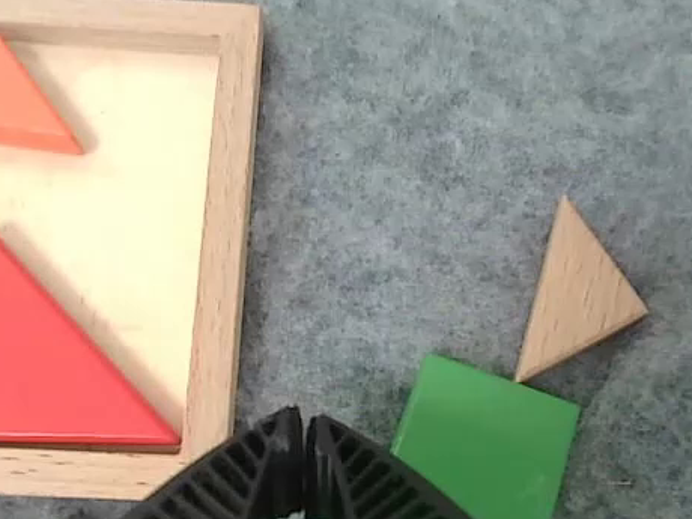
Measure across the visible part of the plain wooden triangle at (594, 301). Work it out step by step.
True size ≈ 2.5 cm
Edges: (537, 287), (645, 315)
Size in pixels = sqrt((645 - 537)^2 + (315 - 287)^2) = 112 px
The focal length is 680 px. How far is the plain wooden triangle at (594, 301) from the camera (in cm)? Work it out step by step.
Distance = focal length * true size / size in pixels = 680 * 2.5 / 112 = 15.2 cm
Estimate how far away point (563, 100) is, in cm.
18.0
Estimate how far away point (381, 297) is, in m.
0.167
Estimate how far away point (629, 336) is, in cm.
16.4
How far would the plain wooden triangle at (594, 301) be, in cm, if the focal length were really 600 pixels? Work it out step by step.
Distance = focal length * true size / size in pixels = 600 * 2.5 / 112 = 13.4 cm
